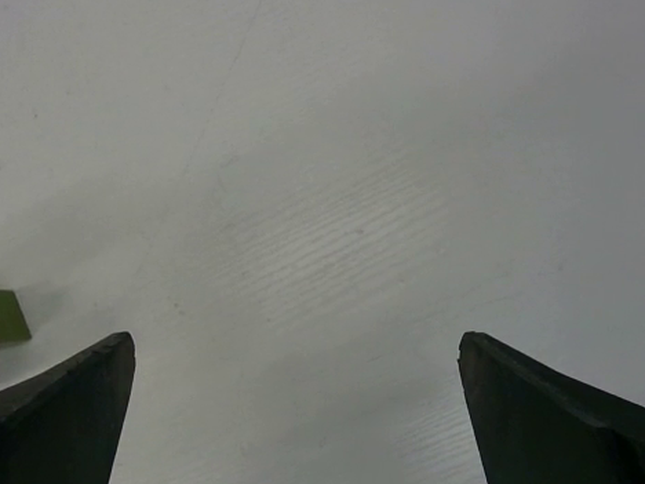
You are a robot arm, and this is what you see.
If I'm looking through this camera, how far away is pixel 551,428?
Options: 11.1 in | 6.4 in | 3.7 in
3.7 in
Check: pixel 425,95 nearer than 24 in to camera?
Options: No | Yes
Yes
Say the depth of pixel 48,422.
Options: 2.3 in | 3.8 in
3.8 in
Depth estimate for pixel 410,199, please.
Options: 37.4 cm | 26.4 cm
26.4 cm
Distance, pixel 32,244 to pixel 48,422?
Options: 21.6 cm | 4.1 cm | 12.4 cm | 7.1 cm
21.6 cm
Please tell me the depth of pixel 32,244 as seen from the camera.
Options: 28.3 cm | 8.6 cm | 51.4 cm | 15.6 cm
28.3 cm
